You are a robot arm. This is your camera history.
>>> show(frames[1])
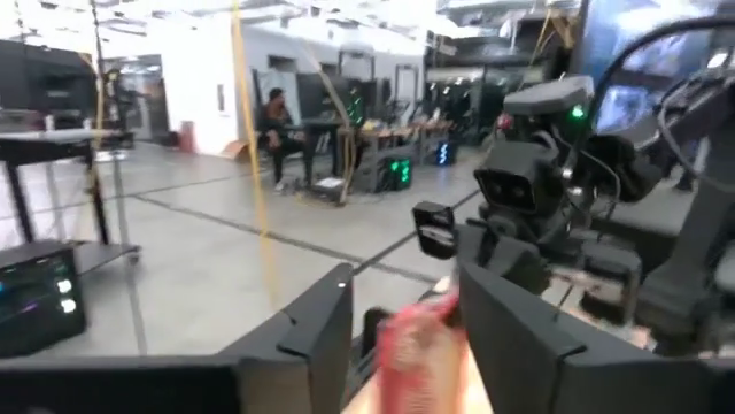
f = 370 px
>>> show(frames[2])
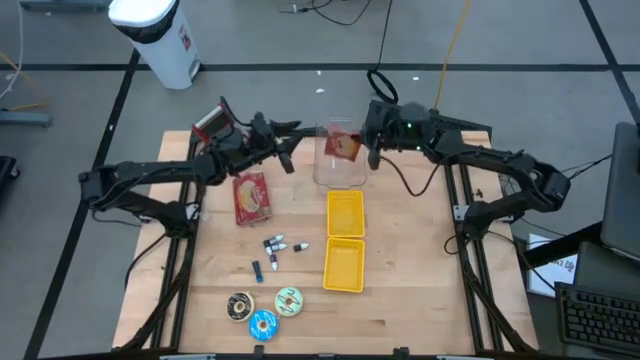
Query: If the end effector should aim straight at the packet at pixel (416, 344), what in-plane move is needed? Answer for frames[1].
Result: Centering the claw on the packet at pixel (416, 344) means moving it 0.8 in to the right and 4.6 in down.
